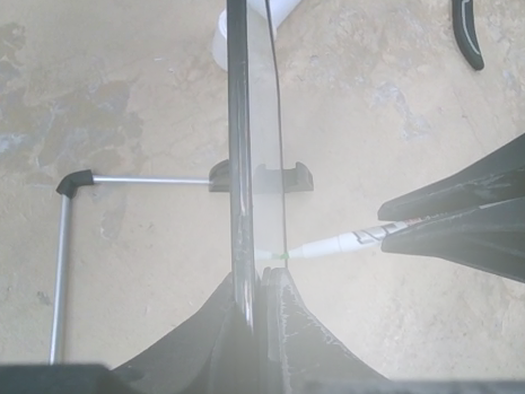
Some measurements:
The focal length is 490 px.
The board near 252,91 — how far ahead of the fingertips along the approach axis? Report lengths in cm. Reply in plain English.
The board near 252,91 is 3.5 centimeters ahead.
